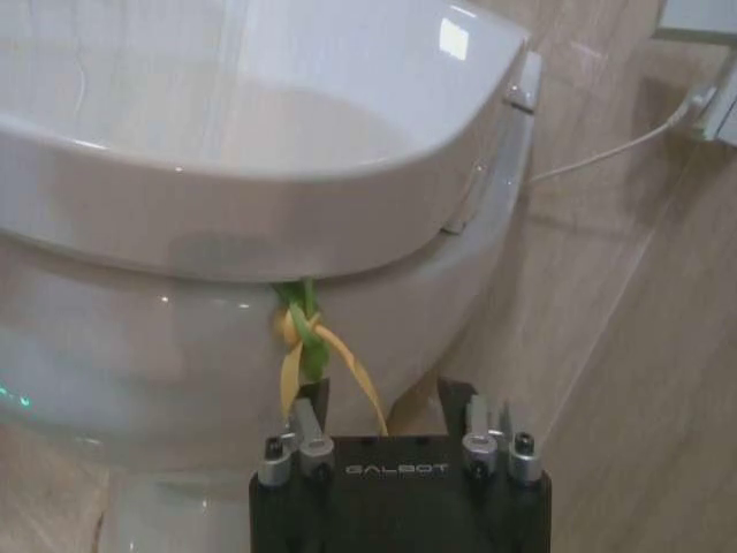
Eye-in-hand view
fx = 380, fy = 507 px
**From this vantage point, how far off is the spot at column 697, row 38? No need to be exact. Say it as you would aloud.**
twenty inches

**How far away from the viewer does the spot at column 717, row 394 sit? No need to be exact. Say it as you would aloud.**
fifteen inches

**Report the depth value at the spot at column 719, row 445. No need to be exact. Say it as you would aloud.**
fourteen inches

